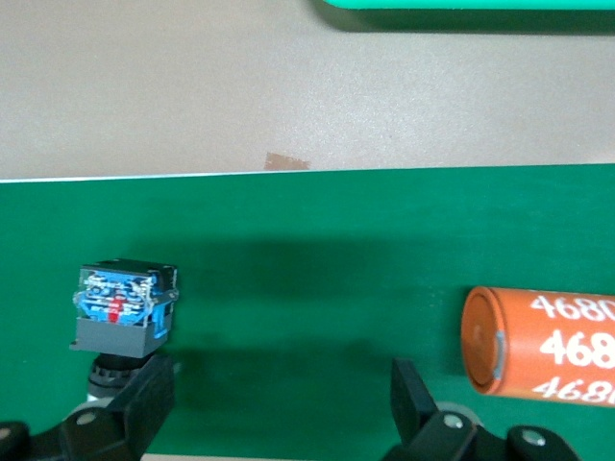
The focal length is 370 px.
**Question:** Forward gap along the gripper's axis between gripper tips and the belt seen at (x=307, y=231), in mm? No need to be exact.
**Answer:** 21 mm

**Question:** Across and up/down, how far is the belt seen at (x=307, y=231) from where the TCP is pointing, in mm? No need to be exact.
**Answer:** right 10 mm; up 58 mm

